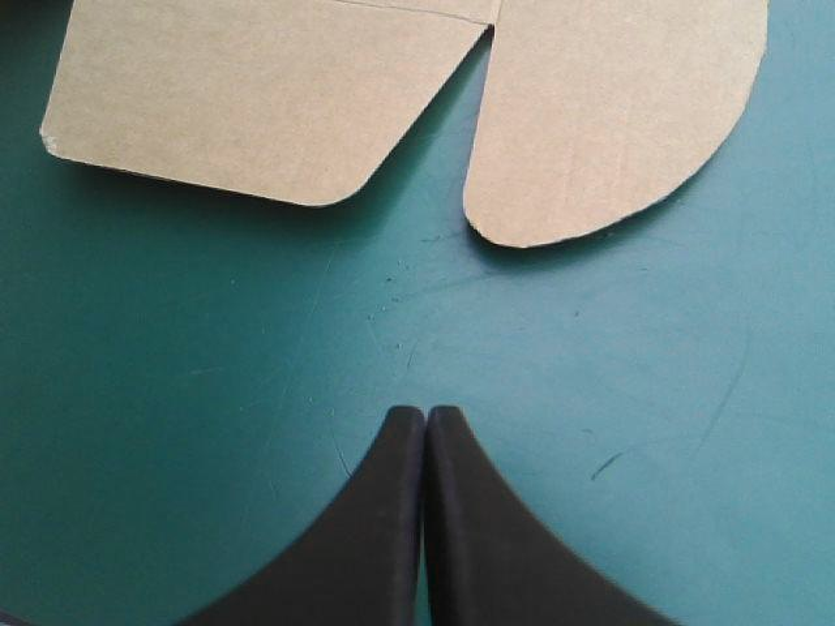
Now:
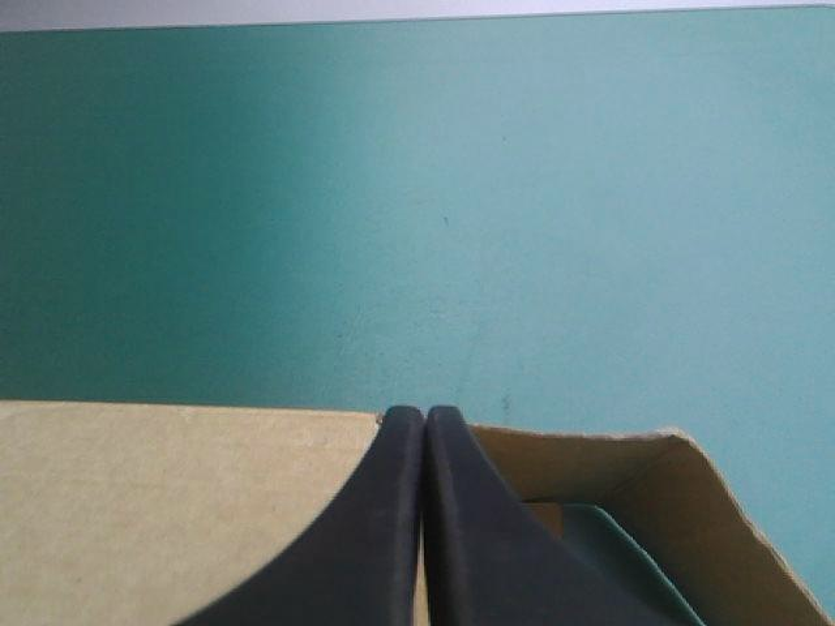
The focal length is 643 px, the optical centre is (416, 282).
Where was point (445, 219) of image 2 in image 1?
out of view
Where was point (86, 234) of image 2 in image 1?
out of view
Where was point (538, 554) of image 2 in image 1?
on the gripper
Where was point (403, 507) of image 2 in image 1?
on the gripper
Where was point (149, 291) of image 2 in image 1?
out of view
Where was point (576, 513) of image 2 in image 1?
out of view
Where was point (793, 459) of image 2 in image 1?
out of view
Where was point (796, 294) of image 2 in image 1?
out of view
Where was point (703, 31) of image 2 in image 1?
out of view
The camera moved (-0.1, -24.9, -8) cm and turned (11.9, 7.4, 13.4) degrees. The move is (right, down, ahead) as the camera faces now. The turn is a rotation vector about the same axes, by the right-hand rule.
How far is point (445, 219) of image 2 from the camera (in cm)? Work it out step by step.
Match in image 1: out of view, so can't triangulate
Estimated depth ≈ 47.8 cm
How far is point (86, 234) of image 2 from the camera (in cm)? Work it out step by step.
Match in image 1: out of view, so can't triangulate
Estimated depth ≈ 49.2 cm
